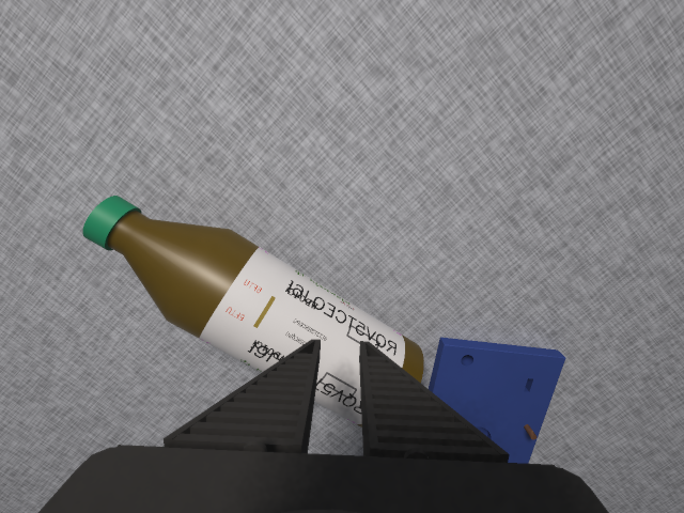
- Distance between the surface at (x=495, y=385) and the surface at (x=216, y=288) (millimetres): 216
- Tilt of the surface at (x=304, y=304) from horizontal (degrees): 54
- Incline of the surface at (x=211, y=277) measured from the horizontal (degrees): 30
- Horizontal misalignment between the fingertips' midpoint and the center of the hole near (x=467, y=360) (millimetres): 119
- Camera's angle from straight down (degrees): 17
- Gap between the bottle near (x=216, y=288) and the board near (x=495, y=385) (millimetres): 26
